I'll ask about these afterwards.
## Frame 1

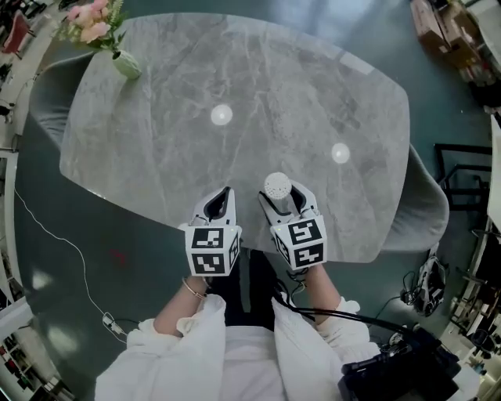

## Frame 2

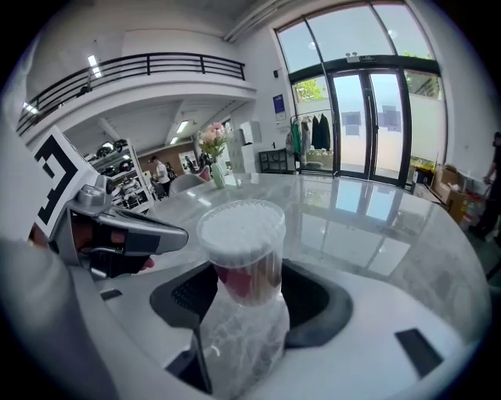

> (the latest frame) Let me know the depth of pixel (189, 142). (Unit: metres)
5.68 meters
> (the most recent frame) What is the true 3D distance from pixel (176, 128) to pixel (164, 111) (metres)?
1.43 meters
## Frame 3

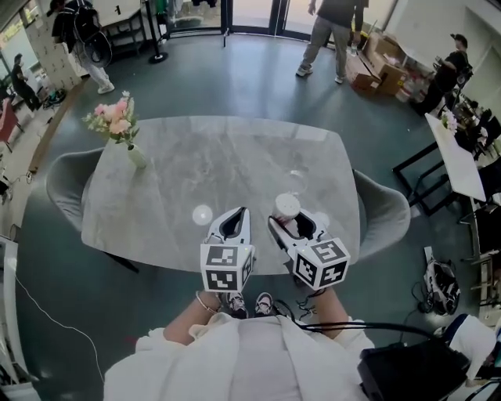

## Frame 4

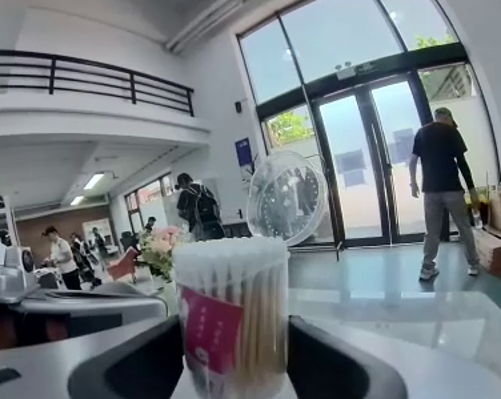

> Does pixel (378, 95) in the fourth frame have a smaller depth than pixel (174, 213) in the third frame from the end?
no
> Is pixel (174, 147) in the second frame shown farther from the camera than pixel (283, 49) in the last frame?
yes
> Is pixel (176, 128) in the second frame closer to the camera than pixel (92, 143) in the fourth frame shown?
no
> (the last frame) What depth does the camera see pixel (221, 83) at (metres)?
3.55 meters
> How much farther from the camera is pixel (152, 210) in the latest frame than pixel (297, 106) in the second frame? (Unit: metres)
2.83 meters
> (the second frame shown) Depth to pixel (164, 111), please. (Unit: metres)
2.34 meters
